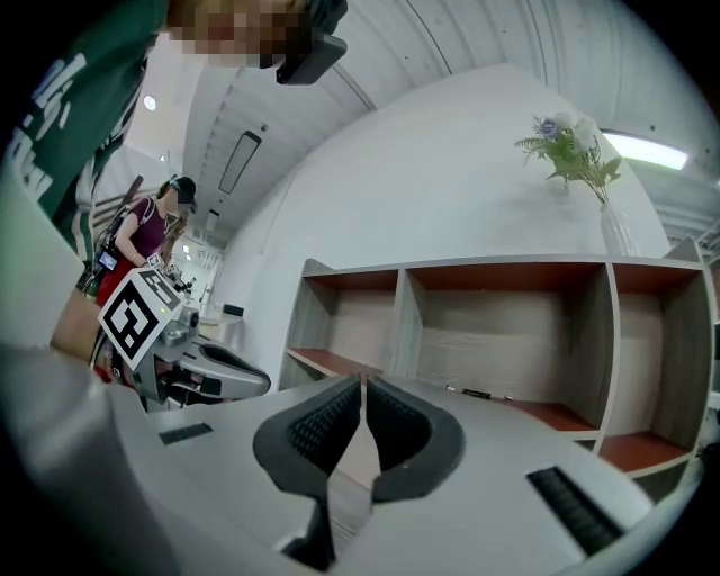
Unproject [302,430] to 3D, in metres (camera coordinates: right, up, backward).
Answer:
(-0.023, -0.054, -0.052)

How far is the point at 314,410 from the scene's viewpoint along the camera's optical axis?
2.31 inches

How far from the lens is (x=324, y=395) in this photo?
71 mm

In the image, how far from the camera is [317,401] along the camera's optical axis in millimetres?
65

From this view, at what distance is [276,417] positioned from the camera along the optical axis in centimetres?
5.1

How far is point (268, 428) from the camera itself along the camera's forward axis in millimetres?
45

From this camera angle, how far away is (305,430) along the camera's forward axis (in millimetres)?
54

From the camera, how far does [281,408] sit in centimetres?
5.7

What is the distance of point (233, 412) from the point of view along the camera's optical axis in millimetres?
50

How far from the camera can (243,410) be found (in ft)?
0.172

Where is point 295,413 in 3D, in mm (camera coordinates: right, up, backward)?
(-26, -48, -55)
